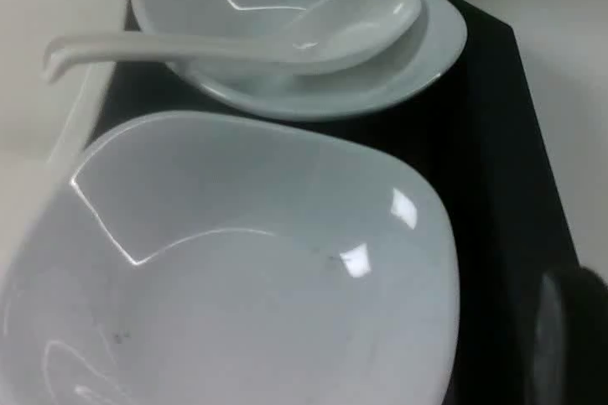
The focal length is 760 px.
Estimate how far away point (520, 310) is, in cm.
22.3
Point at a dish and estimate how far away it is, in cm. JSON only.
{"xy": [231, 279], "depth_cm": 24.6}
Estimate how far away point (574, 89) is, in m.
0.36
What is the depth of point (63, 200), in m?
0.23
